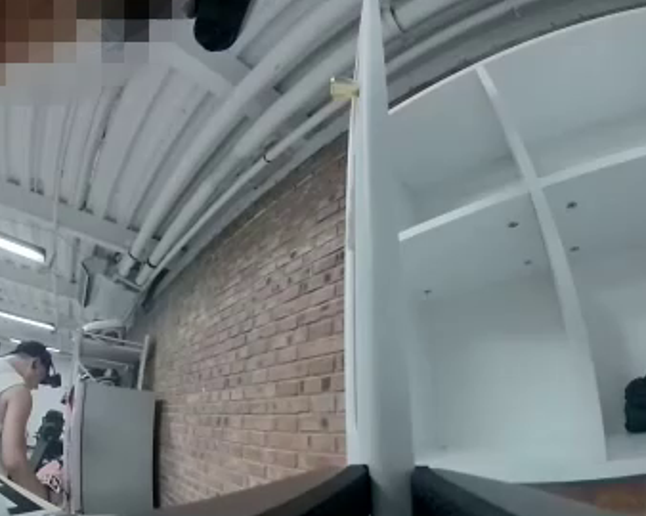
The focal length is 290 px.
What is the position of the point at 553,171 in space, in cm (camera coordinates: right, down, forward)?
(46.6, -21.1, 49.7)

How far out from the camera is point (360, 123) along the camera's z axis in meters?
0.17

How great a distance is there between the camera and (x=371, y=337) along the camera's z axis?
0.11 metres

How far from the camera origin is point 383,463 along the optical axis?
88 mm

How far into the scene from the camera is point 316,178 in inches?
53.78

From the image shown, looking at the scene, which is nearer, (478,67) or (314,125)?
(478,67)

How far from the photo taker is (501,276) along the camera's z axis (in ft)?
1.53

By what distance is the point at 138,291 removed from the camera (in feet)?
9.29

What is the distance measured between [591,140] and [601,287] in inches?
13.54

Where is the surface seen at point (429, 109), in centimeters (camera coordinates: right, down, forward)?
(20.0, -31.0, 55.4)

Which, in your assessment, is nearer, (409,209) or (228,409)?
(409,209)

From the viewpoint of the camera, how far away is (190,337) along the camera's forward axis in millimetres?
1816

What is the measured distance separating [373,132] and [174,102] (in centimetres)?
195.5

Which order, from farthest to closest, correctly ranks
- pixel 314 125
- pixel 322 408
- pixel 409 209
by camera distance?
1. pixel 314 125
2. pixel 322 408
3. pixel 409 209

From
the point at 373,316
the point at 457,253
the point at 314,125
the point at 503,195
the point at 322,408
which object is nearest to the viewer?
the point at 373,316

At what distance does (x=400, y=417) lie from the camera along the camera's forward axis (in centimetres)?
9.5

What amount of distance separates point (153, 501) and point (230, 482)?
1409 mm

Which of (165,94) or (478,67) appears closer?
(478,67)

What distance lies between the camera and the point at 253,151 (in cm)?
148.6

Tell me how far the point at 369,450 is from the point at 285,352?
97.7 centimetres

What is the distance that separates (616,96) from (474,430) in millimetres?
739

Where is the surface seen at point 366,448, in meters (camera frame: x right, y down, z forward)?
(0.014, 0.072, 0.094)

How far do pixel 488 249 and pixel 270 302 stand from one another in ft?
3.16
